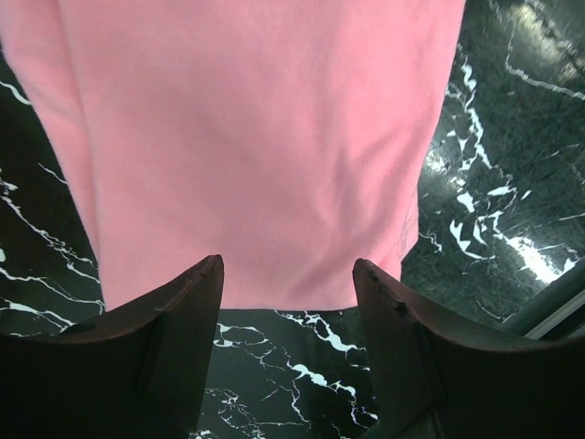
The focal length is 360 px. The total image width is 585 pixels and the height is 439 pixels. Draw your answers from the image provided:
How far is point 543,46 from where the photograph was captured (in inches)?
7.23

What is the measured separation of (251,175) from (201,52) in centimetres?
6.7

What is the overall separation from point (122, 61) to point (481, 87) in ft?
0.61

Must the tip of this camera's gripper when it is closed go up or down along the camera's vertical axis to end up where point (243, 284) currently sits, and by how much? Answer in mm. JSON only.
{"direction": "down", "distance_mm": 20}

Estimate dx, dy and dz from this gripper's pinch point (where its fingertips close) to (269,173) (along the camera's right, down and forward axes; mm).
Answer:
(-12, -47, 53)

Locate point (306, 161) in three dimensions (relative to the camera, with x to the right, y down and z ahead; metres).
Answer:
(0.007, -0.035, 0.201)

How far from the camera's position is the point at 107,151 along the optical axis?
0.637 feet

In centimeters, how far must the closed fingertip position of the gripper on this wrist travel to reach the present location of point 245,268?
7.9

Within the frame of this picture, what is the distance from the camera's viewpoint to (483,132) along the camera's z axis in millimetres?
198

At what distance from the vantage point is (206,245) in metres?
0.22

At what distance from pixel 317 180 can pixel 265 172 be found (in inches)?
1.18

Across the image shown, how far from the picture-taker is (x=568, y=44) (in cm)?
18.4

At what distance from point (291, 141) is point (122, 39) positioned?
0.10 meters

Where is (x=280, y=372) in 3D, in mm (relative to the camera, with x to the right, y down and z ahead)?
(-10, 106, 252)

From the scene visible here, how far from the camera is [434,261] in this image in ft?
0.74

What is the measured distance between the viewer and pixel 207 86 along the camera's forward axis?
18.2 cm

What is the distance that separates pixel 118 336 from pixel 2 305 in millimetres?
226

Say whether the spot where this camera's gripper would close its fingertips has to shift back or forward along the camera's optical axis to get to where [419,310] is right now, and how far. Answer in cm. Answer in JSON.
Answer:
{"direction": "back", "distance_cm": 5.8}

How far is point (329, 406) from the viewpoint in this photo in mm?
264

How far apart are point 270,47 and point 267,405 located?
0.24 m

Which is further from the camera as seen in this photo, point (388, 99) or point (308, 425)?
point (308, 425)

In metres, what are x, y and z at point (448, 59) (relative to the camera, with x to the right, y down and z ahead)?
(0.080, -0.085, 0.183)

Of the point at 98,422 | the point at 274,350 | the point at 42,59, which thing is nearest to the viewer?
the point at 98,422

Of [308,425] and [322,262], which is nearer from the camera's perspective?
[322,262]

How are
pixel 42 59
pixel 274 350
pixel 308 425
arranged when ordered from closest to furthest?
pixel 42 59
pixel 274 350
pixel 308 425

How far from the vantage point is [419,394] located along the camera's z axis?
7.7 centimetres

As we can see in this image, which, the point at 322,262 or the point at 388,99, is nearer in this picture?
the point at 388,99
